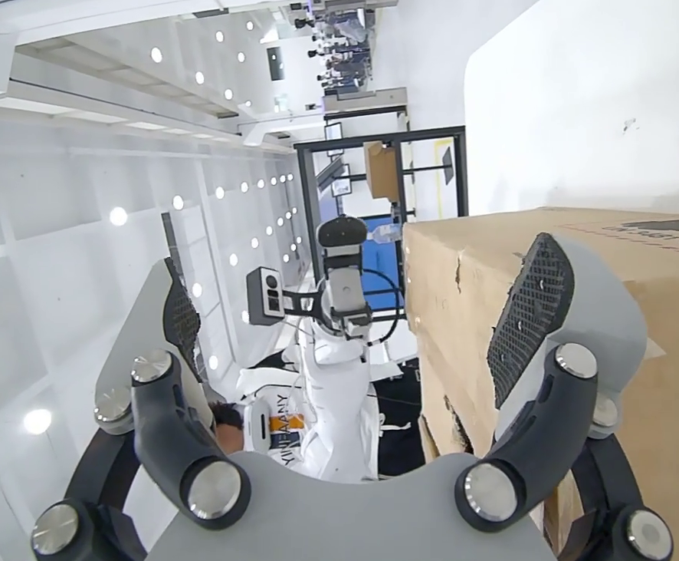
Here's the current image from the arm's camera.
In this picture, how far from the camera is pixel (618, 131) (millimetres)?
Approximately 240 mm
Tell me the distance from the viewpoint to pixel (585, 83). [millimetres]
Approximately 261 mm
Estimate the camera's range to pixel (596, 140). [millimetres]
Approximately 265 mm
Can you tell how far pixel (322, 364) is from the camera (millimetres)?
Approximately 574 mm
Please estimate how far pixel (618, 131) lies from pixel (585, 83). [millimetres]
Approximately 55 mm
